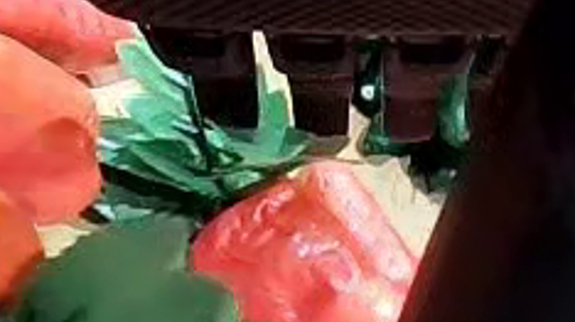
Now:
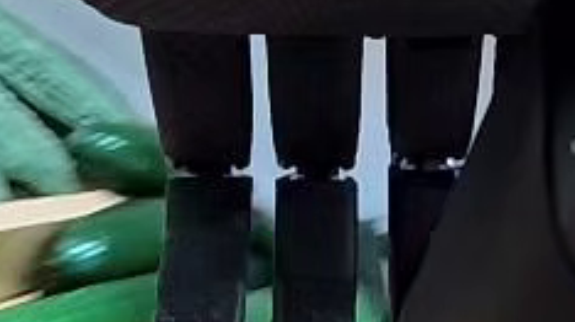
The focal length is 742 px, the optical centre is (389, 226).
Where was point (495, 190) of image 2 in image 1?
on the gripper
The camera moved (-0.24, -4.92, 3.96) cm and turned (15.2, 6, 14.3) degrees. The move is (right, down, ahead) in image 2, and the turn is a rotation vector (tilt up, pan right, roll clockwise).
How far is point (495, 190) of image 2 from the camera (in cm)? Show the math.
Same point in image 1: it moves with the camera, so can't triangulate
Depth by eye: about 6.5 cm
